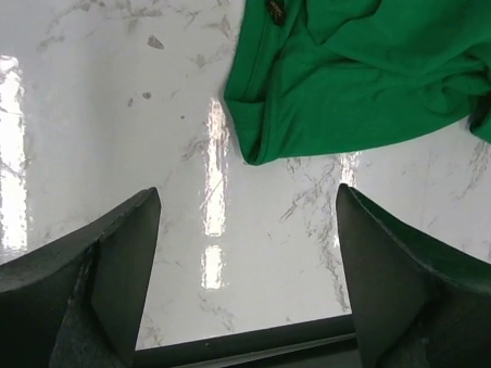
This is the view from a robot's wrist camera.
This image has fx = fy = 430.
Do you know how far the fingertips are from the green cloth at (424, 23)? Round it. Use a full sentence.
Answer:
Measured from the fingertips, the green cloth at (424, 23) is 9 inches away.
